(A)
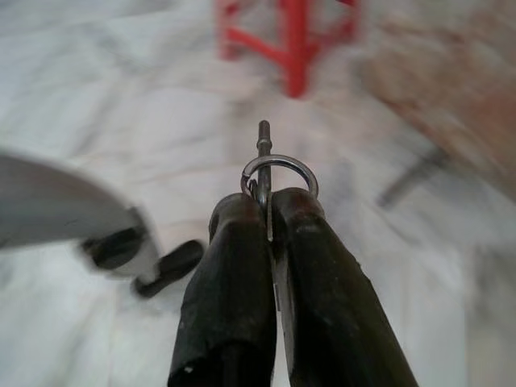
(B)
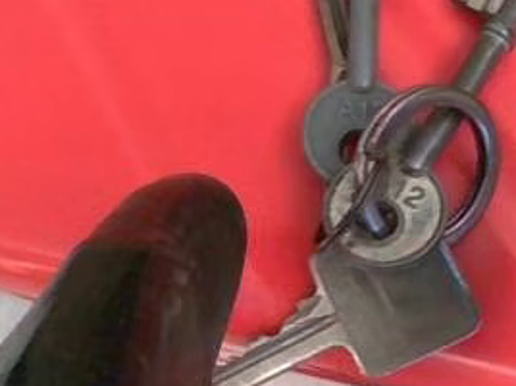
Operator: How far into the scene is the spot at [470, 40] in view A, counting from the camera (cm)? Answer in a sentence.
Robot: Relative to the camera, the spot at [470, 40] in view A sits at a depth of 45.6 centimeters.
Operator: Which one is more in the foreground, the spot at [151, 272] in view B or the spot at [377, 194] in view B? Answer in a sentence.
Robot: Between the spot at [151, 272] in view B and the spot at [377, 194] in view B, the lens is nearest to the spot at [151, 272] in view B.
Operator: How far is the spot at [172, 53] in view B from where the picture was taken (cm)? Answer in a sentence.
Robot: The distance from the camera to the spot at [172, 53] in view B is 13.8 centimeters.
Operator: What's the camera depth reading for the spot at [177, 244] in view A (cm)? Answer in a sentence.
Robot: Relative to the camera, the spot at [177, 244] in view A sits at a depth of 81.9 centimeters.
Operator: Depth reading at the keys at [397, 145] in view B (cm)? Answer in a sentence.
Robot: The keys at [397, 145] in view B has a depth from the camera of 10.4 centimeters.
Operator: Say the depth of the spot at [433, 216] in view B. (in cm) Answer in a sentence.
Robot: The distance from the camera to the spot at [433, 216] in view B comes out to 10.2 centimeters.
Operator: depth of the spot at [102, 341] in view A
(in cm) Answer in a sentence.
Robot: Along the camera's viewing axis, the spot at [102, 341] in view A is 74.4 centimeters out.
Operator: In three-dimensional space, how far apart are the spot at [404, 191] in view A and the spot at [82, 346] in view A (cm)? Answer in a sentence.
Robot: Between the spot at [404, 191] in view A and the spot at [82, 346] in view A, the distance is 87.3 centimeters.
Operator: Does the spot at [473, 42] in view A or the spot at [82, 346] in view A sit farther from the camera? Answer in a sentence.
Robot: Of the pair the spot at [473, 42] in view A and the spot at [82, 346] in view A, the one farther out is the spot at [82, 346] in view A.
